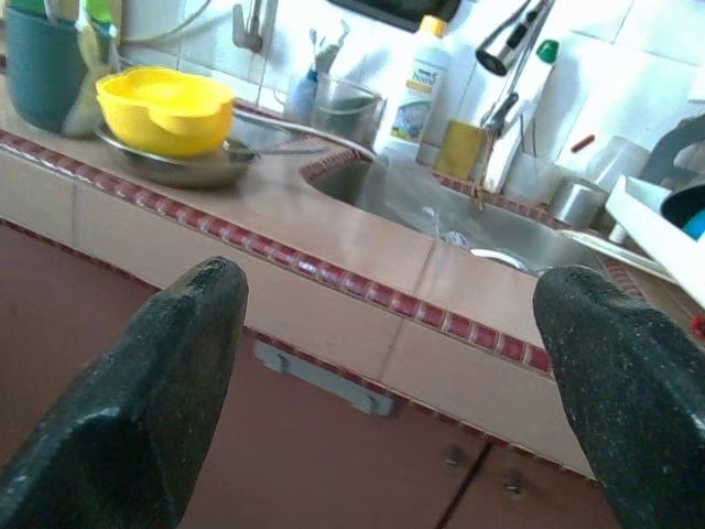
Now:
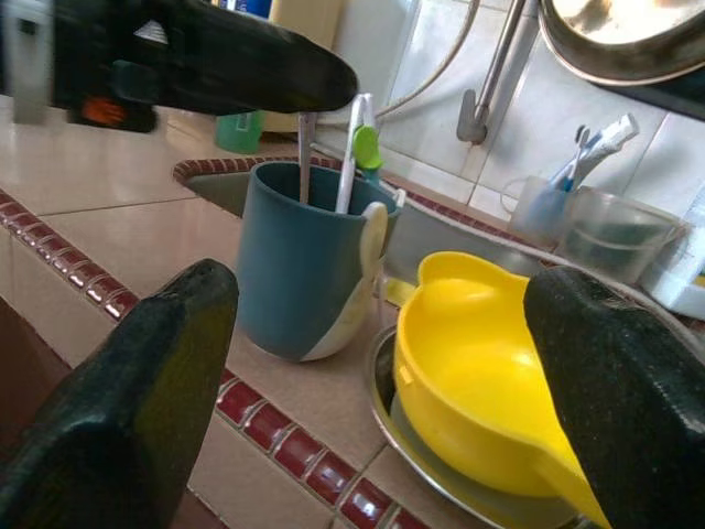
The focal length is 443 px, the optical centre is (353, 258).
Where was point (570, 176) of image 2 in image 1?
[313, 69]
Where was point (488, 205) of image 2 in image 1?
[269, 101]
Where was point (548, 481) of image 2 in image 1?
[155, 125]
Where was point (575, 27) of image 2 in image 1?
out of view
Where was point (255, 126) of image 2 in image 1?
hidden
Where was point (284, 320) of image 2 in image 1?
[43, 100]
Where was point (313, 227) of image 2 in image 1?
[43, 32]
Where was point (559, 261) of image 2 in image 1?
[308, 130]
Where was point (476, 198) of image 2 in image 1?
[262, 97]
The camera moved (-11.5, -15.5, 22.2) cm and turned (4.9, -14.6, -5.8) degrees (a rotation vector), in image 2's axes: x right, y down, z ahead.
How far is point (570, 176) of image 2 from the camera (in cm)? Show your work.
Match in image 1: (313, 69)
Lens distortion: small
Without the rotation = (313, 69) rotated by (-4.9, 14.6, 5.8) degrees = (443, 113)
Shift in x = 443 - 570 = -127 px
Pixels from centre = 443 - 353 = 90 px
Depth = (focal length × move right - pixels from centre × move ahead) / shift = (443 × (-11.5) - 90 × 22.2) / (-127) = (-5094.5 - 1998) / (-127) = -7092.5 / (-127) = 55.8 cm
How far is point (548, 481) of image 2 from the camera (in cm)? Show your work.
Match in image 1: (155, 125)
Lens distortion: small
Without the rotation = (155, 125) rotated by (-4.9, 14.6, 5.8) degrees = (293, 161)
Shift in y = 161 - 481 = -320 px
Pixels from centre = 161 - 258 = -97 px
Depth = (focal length × move down - pixels from centre × move ahead) / shift = (443 × (-15.5) - (-97) × 22.2) / (-320) = (-6866.5 - (-2153.4)) / (-320) = -4713.1 / (-320) = 14.7 cm
